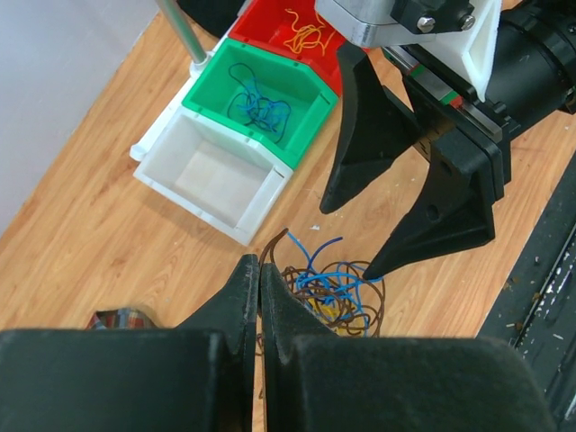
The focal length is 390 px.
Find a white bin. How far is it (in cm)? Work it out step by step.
Pixel: (208, 166)
Opposite edges: (158, 136), (271, 206)
Apparent size = √((271 − 158)² + (206 − 136)²) = 133 px
Real size ≈ 18.6 cm
Distance from the camera = focal length × real size ÷ apparent size = 390 × 18.6 ÷ 133 = 54.5 cm
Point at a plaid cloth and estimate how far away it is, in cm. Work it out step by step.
Pixel: (126, 319)
Opposite edges: (91, 319), (148, 318)
Apparent size = √((148 − 91)² + (319 − 318)²) = 57 px
Real size ≈ 8.0 cm
Distance from the camera = focal length × real size ÷ apparent size = 390 × 8.0 ÷ 57 = 54.7 cm
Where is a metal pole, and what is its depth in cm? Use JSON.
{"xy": [182, 27], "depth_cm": 53.7}
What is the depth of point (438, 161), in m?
0.175
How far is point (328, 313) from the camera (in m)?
0.480
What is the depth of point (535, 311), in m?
0.426
